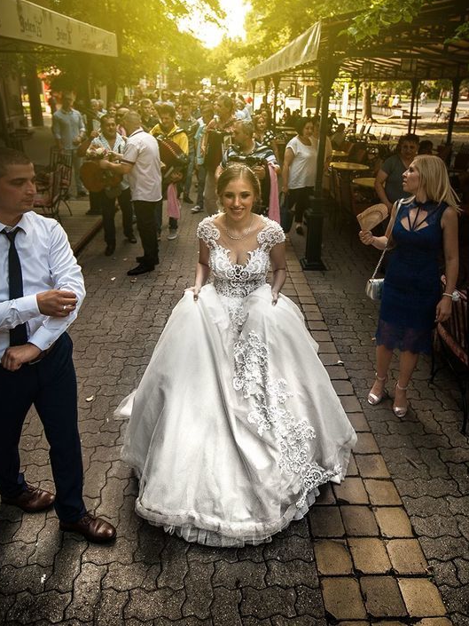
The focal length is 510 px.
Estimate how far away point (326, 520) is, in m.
3.514
